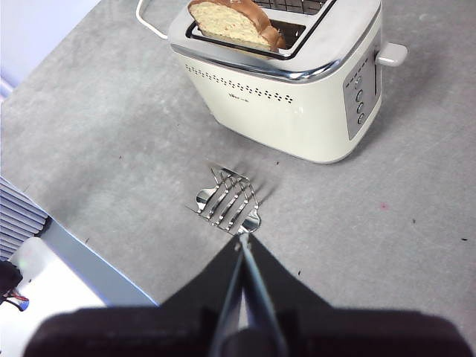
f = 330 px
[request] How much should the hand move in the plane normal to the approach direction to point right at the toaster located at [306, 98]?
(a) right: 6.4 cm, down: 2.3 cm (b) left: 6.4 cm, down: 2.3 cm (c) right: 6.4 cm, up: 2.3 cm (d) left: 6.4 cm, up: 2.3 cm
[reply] c
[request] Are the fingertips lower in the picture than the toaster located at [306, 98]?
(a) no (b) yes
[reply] b
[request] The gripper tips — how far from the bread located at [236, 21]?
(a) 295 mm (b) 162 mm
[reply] a
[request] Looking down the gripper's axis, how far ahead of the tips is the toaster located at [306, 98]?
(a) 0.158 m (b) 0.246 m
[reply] b
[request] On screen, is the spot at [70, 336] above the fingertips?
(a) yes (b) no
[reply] b
